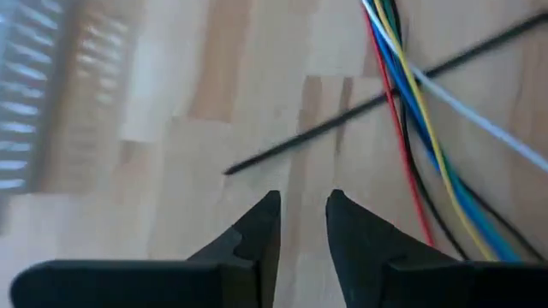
For the thin straight dark stick at (377,98), what's the left/right correction for the gripper, in cm? Round it.
Answer:
4 centimetres to the right
With 10 centimetres more along my pointing direction, would I still be short of the thin straight dark stick at (377,98)?
Answer:
No
